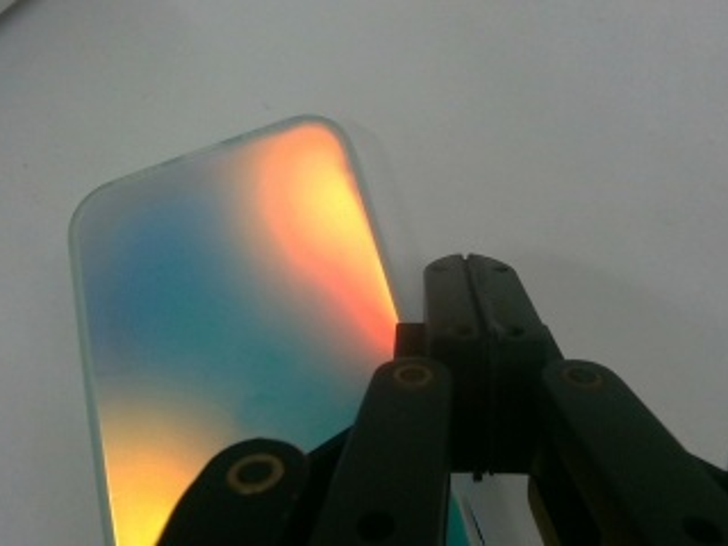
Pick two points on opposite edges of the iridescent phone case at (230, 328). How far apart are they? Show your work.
True span ≈ 7.5 cm
Endpoints: (86, 368), (387, 286)
Span in pixels = √((387 − 86)² + (368 − 286)²) = 312 px
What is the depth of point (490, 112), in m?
0.126
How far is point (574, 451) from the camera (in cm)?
6.1
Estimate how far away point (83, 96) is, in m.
0.137
